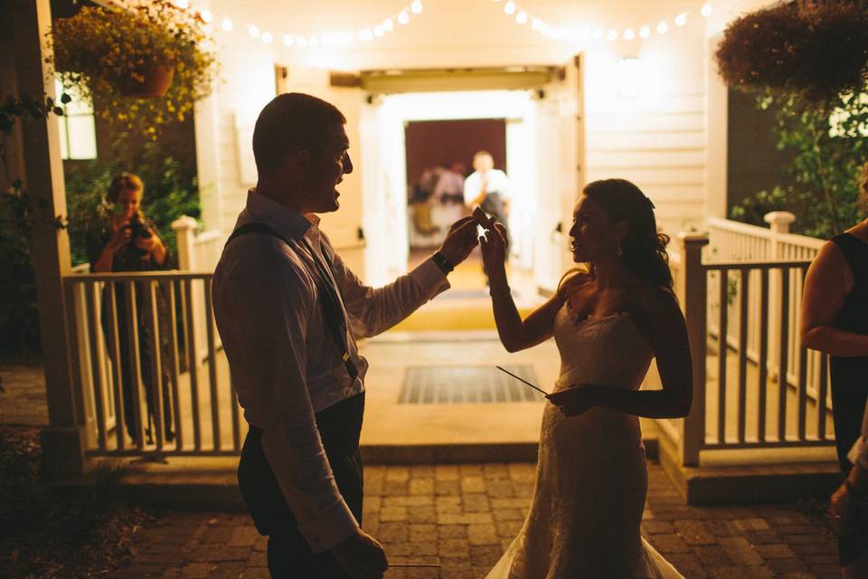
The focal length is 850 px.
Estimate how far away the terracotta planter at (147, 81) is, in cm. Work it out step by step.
Edges: (118, 87), (172, 79)
Physical size ~ 30.8 cm
Size in the image = sqrt((172 - 118)**2 + (87 - 79)**2) = 55 px
Distance from the camera = focal length * physical size / size in the image = 850 * 30.8 / 55 = 476.0 cm
